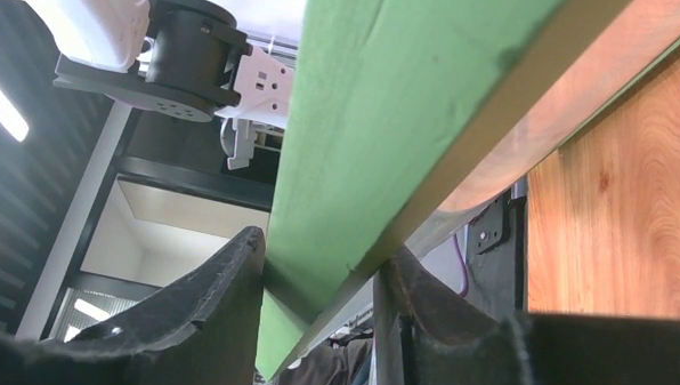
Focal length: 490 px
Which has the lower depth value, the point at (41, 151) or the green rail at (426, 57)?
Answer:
The green rail at (426, 57)
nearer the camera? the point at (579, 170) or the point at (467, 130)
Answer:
The point at (467, 130)
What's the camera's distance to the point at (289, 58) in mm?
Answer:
Around 917 millimetres
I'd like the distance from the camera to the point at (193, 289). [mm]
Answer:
Around 95 millimetres
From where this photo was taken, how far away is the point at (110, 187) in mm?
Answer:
Around 4251 millimetres
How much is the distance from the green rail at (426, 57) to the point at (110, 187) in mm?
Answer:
Around 4655 millimetres
